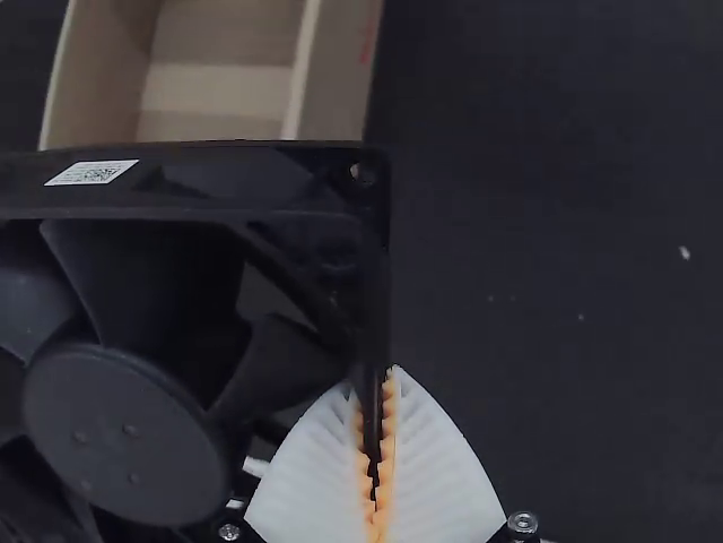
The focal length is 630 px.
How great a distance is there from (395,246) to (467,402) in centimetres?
9.7

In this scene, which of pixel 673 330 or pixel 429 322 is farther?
pixel 429 322

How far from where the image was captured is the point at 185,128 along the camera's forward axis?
15.12 inches

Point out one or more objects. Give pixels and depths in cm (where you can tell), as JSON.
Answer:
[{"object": "box", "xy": [216, 78], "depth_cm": 37.4}, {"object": "fan", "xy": [170, 339]}]

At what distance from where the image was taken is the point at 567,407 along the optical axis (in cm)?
32.5

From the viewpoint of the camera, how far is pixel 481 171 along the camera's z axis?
0.330 metres

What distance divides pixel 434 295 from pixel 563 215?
8.4cm

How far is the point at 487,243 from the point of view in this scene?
1.092ft

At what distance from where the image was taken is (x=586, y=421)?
32.2 cm

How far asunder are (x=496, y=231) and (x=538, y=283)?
36 millimetres

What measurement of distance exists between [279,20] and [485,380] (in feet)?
0.823

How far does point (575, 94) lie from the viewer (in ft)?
1.016

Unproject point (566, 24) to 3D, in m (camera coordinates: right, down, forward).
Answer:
(0.111, -0.147, 0.307)

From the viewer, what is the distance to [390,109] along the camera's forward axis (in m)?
0.343

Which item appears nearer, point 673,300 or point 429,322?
point 673,300

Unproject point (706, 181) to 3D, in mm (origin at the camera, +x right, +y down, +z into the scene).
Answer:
(184, -57, 290)

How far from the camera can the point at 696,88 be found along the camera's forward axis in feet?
0.938

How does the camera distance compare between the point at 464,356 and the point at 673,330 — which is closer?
the point at 673,330
